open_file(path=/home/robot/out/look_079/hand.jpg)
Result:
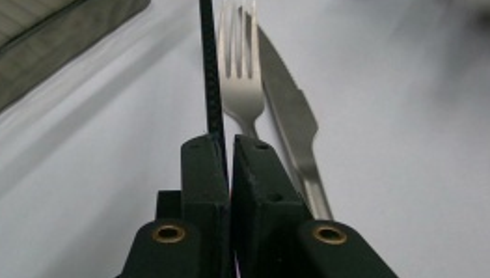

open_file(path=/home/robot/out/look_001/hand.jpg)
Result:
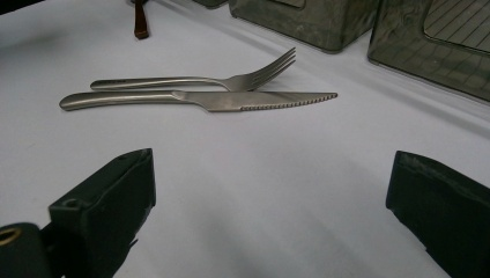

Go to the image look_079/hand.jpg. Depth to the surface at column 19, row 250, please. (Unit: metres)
Roughly 0.131 m

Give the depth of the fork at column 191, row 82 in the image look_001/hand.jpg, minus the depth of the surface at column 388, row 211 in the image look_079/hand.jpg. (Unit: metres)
0.030 m

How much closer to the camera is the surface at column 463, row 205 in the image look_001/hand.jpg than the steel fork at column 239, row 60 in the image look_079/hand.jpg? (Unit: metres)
0.158 m

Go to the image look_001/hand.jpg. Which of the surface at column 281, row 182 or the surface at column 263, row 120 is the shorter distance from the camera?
The surface at column 281, row 182

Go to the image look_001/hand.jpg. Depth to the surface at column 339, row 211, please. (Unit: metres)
Roughly 0.130 m

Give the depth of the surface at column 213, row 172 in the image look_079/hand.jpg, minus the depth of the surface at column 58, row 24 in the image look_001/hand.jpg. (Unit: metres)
-0.268 m

